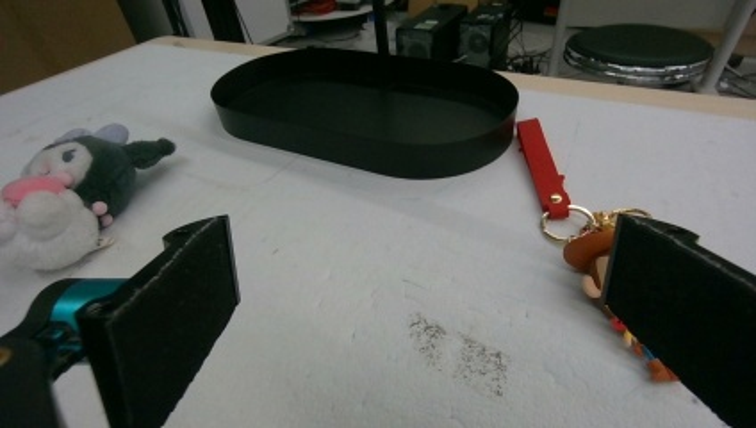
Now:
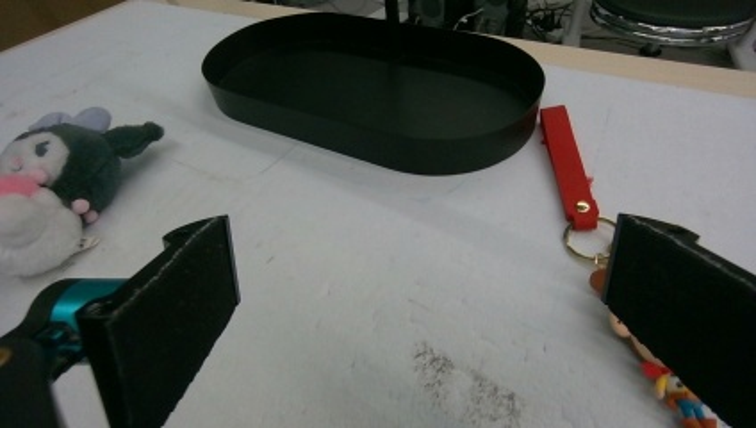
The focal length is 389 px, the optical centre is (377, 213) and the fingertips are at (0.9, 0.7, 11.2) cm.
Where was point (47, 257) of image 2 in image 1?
[68, 251]
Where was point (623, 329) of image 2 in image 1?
[594, 294]
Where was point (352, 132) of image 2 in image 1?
[348, 143]
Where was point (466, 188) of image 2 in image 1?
[452, 188]
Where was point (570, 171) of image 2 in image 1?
[544, 171]
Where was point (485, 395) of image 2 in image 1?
[475, 354]
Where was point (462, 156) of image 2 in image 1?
[448, 161]
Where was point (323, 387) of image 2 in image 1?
[326, 354]
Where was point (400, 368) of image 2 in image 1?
[396, 335]
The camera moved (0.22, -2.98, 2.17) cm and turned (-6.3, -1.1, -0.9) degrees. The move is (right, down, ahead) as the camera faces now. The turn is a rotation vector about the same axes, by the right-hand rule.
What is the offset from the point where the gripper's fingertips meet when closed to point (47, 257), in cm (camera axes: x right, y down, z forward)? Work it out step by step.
Same point in image 1: (68, 251)
Lens distortion: small
Corrected for the turn = (68, 251) rotated by (6.3, 1.1, 0.9) degrees = (81, 203)
Parallax in y = 203 - 257 = -54 px
Pixels from centre = 203 - 213 = -10 px
Depth = (focal length · move down - pixels from centre · move ahead) / parallax = (389 · (-2.98) - (-10) · 2.17) / (-54) = (-1159.22 - (-21.7)) / (-54) = -1137.52 / (-54) = 21.1 cm
Right of the camera ≈ -18.1 cm
Down from the camera ≈ 2.4 cm
Offset = (right, down, depth) - fingertips = (-18.1, 2.4, 21.1) - (0.9, 0.7, 11.2) = (-19.0, 1.7, 9.9) cm
Between the fingers? no
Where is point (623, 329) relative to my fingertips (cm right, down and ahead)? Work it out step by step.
Same point in image 1: (594, 294)
Lens distortion: small
Corrected for the turn = (594, 294) rotated by (6.3, 1.1, 0.9) degrees = (599, 254)
Parallax in y = 254 - 329 = -75 px
Pixels from centre = 254 - 213 = 41 px
Depth = (focal length · move down - pixels from centre · move ahead) / parallax = (389 · (-2.98) - 41 · 2.17) / (-75) = (-1159.22 - 88.97) / (-75) = -1248.19 / (-75) = 16.6 cm
Right of the camera = (x - centre x) · depth / focal length = (623 - 377) · 16.6 / 389 = 10.5 cm
Down from the camera = (y - centre y) · depth / focal length = (329 - 213) · 16.6 / 389 = 5.0 cm
Offset = (right, down, depth) - fingertips = (10.5, 5.0, 16.6) - (0.9, 0.7, 11.2) = (9.6, 4.3, 5.4) cm
Between the fingers? no
